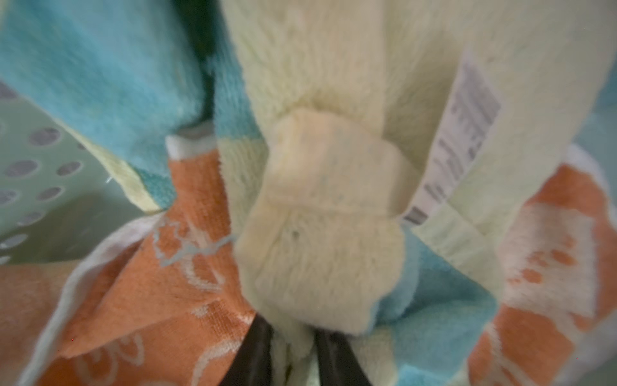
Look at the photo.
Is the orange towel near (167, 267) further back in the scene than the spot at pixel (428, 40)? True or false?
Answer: True.
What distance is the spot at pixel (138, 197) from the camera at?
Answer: 7.7 centimetres.
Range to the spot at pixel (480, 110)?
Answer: 6.0 centimetres.
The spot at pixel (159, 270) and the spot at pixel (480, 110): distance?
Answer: 11.0 centimetres.
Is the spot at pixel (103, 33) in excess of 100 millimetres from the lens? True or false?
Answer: False.
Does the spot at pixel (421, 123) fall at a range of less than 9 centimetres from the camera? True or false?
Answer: True.
